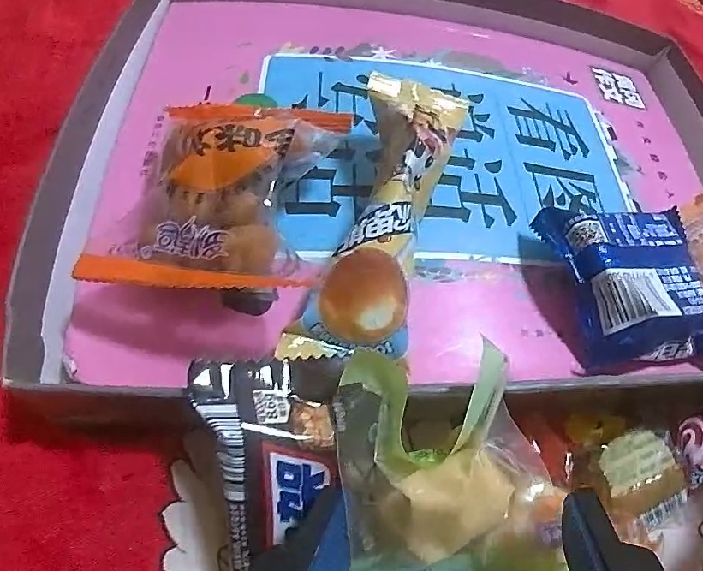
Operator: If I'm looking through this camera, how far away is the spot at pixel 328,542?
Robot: 9.4 cm
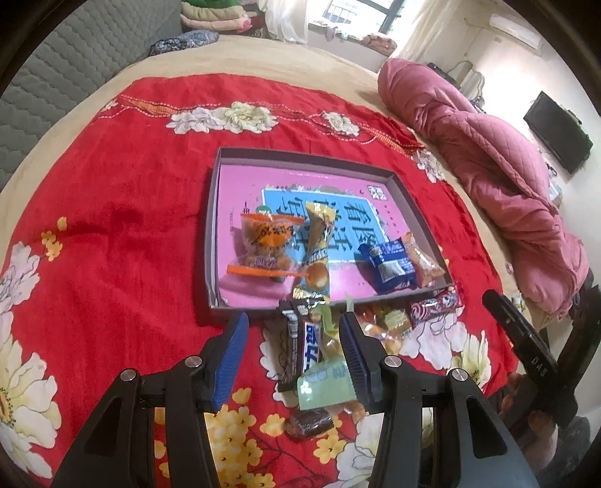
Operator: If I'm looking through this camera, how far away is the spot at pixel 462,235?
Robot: 40.2 cm
